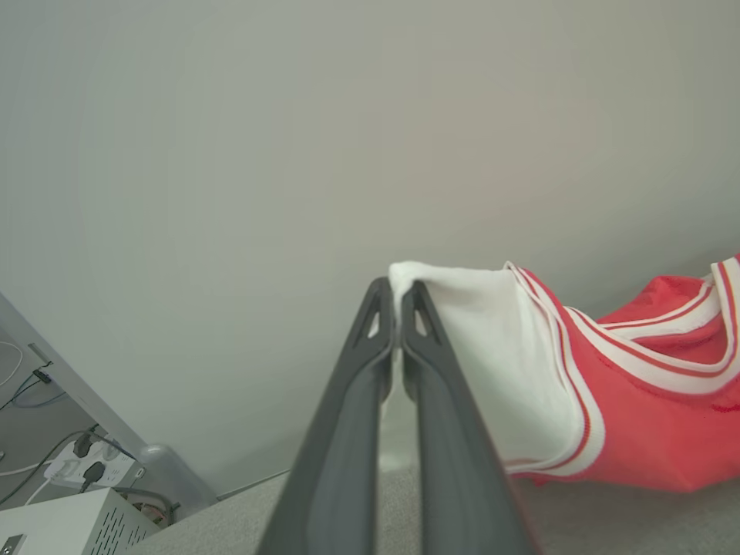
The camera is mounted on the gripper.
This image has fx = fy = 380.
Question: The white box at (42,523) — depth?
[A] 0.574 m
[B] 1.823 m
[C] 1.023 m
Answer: [A] 0.574 m

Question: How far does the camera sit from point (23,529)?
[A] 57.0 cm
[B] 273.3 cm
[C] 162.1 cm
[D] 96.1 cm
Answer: [A] 57.0 cm

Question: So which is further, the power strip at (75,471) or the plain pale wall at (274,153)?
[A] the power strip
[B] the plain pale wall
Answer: [A] the power strip

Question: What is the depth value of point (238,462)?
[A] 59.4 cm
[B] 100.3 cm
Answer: [A] 59.4 cm

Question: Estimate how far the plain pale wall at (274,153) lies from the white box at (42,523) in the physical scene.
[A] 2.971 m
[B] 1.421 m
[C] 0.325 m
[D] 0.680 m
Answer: [D] 0.680 m

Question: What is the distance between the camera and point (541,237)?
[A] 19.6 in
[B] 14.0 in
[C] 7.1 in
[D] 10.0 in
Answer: [A] 19.6 in

